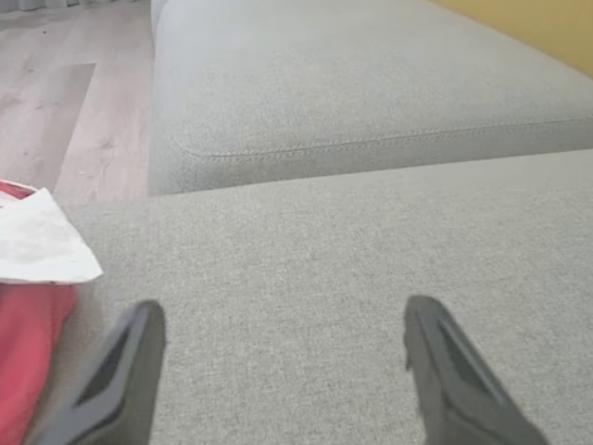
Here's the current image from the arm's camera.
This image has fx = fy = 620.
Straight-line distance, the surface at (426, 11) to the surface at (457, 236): 32.0 in.
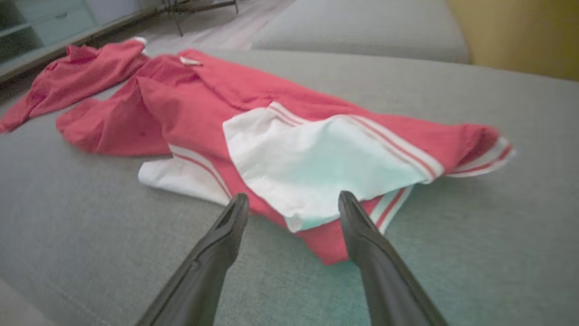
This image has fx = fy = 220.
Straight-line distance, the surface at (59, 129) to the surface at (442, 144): 16.2 in.
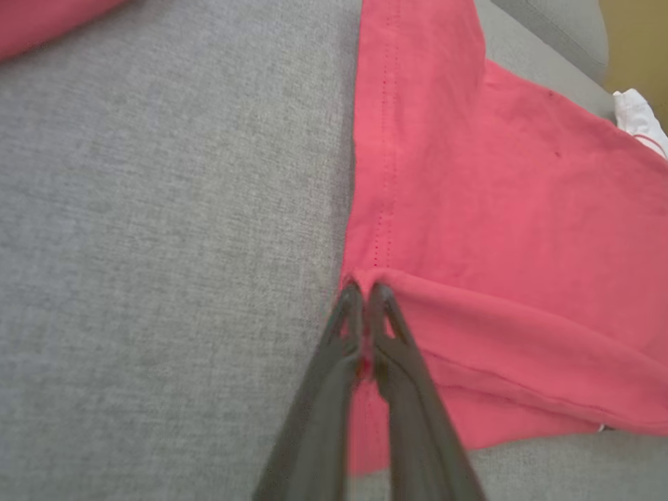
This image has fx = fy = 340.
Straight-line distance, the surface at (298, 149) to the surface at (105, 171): 2.5 in.
